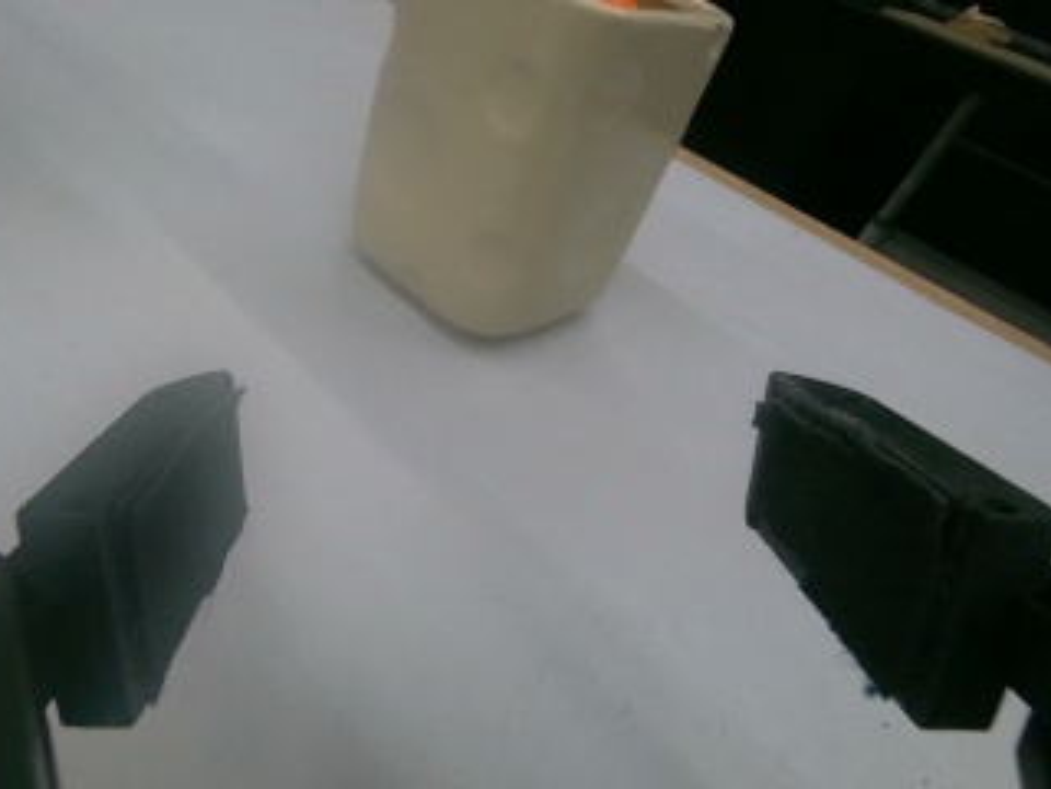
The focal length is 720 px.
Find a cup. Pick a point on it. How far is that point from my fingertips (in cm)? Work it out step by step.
Where the fingertips would meet: pixel (495, 435), depth ≈ 11.2 cm
Cup: pixel (530, 146), depth ≈ 19.2 cm
Forward = object depth − fingertip depth = 19.2 − 11.2 = 8.0 cm
Right of the fingertips ≈ 1.6 cm
Down from the fingertips ≈ -7.3 cm
Total distance = √(forward² + right² + down²) = √(8.0² + 1.6² + (-7.3)²) = 10.9 cm
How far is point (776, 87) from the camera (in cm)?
148.9
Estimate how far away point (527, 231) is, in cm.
21.0
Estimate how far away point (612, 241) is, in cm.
24.2
